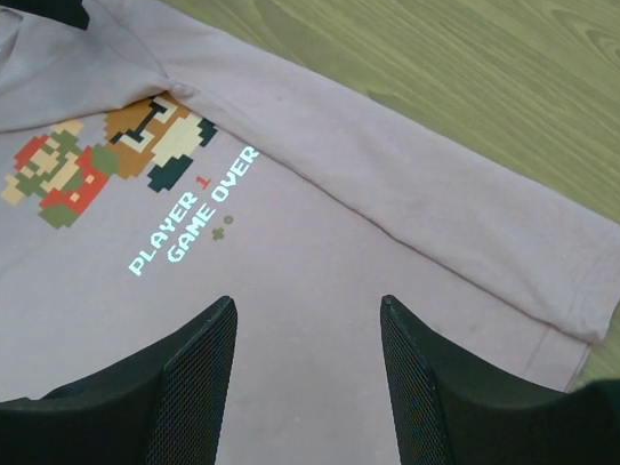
(1) i need the depth for pixel (3, 315)
No need to be exact. Spell it out.
Solution: fourteen inches
(2) How far away does pixel (254, 201) sit from the point where this was shot? No need to be exact. Spell it out.
Solution: fourteen inches
(3) What's the distance to pixel (183, 376) from the camera position? No need to be exact. Spell it out.
Solution: four inches
(4) Need the farther of pixel (311, 155) and pixel (48, 423) from the camera.
Solution: pixel (311, 155)
(5) Camera distance of pixel (179, 31)? No need to be exact. Spell it out.
Solution: seventeen inches
(6) Need depth of pixel (439, 153) from the camera. No need to be exact. Spell it out.
Solution: fourteen inches
(7) If you stretched a string from pixel (48, 423) straight to pixel (3, 315), how long would it be? No need to be exact. Spell it out.
Solution: fifteen inches
